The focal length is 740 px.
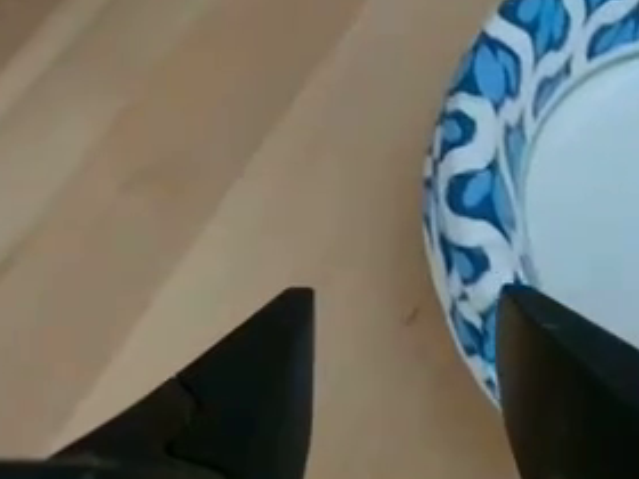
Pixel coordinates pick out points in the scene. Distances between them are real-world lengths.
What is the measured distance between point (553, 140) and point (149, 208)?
13.3 centimetres

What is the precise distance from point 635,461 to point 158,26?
243mm

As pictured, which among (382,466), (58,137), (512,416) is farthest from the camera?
(58,137)

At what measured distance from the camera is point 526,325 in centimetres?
9.2

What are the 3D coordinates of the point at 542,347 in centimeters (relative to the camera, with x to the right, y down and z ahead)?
(2.6, 1.2, 8.6)

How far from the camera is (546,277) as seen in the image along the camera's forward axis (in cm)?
23.1

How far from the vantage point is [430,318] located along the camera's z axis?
245mm

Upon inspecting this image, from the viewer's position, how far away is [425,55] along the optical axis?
27.2 centimetres

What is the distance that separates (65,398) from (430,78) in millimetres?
165

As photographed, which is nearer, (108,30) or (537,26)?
(537,26)

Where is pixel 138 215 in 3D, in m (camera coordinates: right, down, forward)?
(-0.061, -0.008, 0.249)

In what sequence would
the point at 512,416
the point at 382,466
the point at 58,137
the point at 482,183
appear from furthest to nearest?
the point at 58,137 → the point at 382,466 → the point at 482,183 → the point at 512,416

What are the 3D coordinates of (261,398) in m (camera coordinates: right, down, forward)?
(-0.006, 0.016, 0.075)

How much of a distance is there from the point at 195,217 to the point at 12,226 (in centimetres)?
6.0

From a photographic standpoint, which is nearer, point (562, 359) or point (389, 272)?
point (562, 359)

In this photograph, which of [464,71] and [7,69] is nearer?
[464,71]

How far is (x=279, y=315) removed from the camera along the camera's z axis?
0.314ft

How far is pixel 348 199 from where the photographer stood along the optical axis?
25.5 cm

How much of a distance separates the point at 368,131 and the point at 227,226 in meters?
0.061

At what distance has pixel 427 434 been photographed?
0.235 metres

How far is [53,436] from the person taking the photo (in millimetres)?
228

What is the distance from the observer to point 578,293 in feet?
0.763
